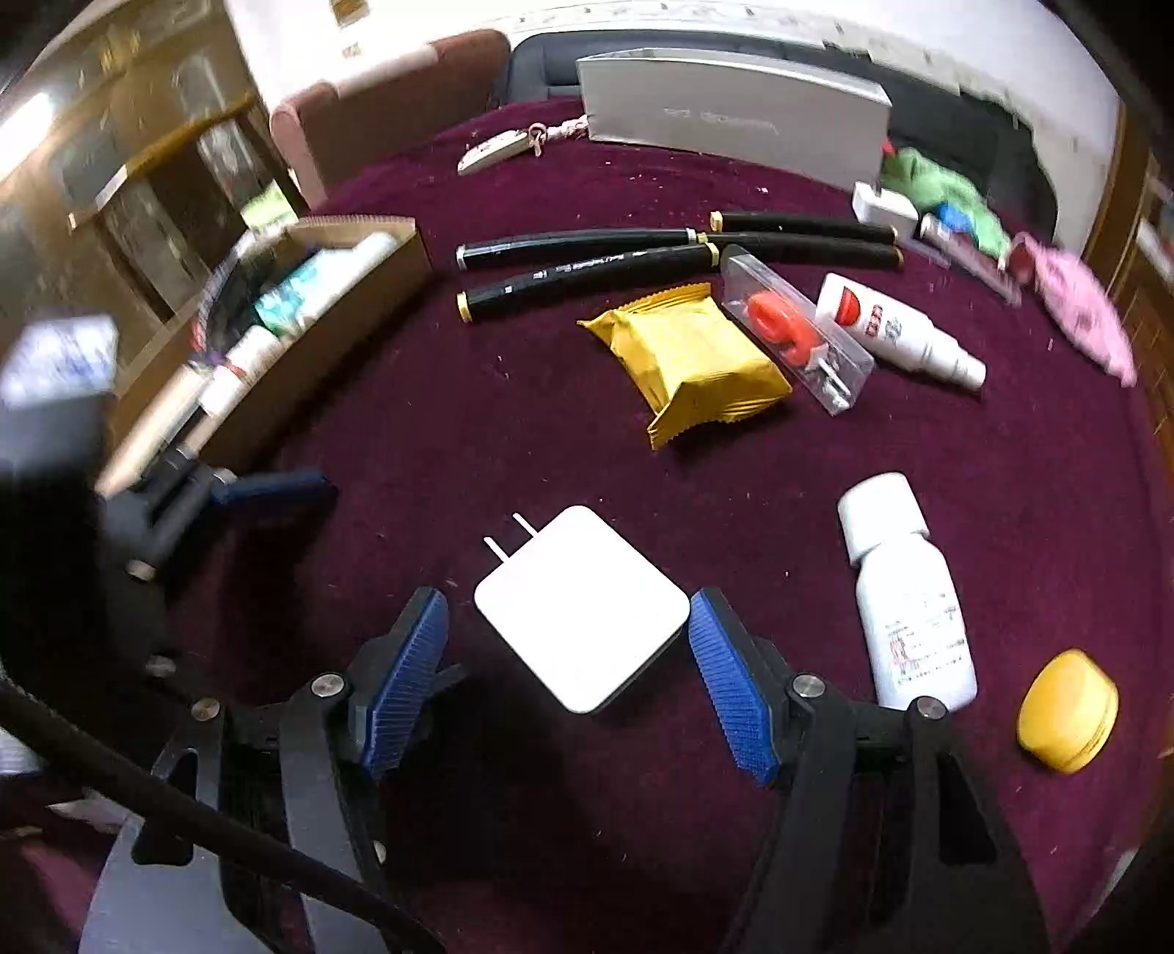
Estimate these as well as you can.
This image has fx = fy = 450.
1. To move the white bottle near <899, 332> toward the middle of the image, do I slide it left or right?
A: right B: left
B
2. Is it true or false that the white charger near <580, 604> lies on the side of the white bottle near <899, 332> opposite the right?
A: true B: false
A
